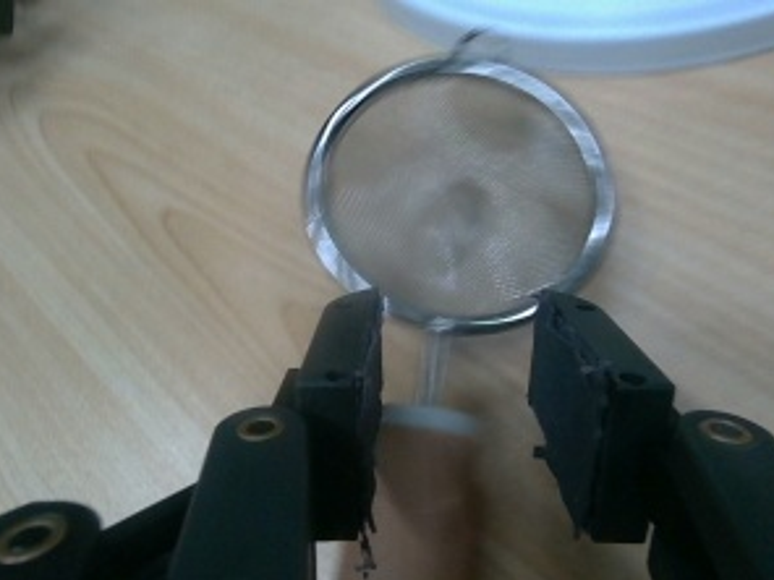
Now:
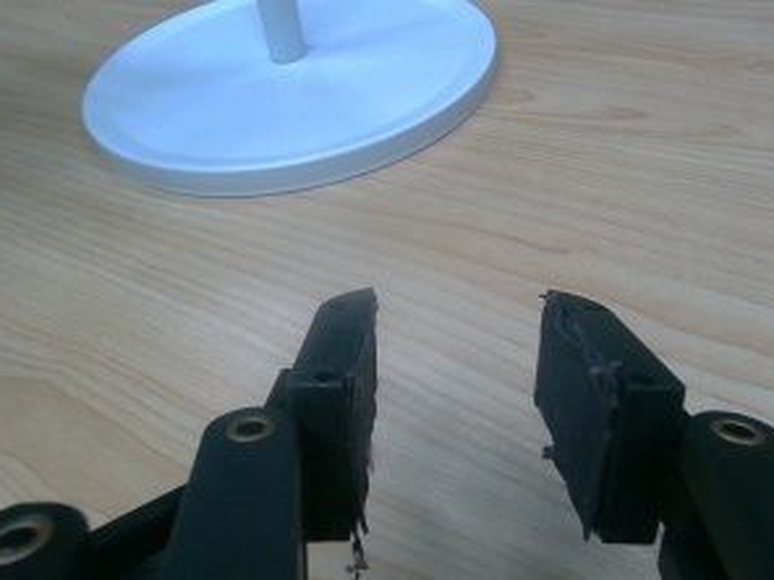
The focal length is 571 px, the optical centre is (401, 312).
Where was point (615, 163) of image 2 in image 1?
out of view
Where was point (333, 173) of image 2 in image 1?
[730, 47]
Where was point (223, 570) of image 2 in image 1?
on the gripper
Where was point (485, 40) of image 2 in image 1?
out of view
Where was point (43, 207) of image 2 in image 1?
[315, 71]
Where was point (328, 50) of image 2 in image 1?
out of view
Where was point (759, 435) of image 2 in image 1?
on the gripper
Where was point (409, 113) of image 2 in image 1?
out of view
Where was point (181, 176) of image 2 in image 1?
[504, 39]
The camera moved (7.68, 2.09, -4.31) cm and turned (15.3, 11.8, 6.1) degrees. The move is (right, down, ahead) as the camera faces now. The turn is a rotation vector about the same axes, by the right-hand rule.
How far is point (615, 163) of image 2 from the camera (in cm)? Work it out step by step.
Match in image 1: out of view, so can't triangulate
Estimated depth ≈ 22.1 cm
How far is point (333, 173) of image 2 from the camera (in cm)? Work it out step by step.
Match in image 1: (730, 47)
Lens distortion: small
With the camera's turn undone = (730, 47) rotated by (-15.3, -11.8, -6.1) degrees = (552, 207)
Shift in x = 552 - 333 = 219 px
Pixels from centre = 552 - 401 = 151 px
Depth = (focal length × move right - pixels from centre × move ahead) / shift = (571 × 7.68 - 151 × (-4.31)) / 219 = (4385.28 - (-650.81)) / 219 = 5036.09 / 219 = 23.0 cm
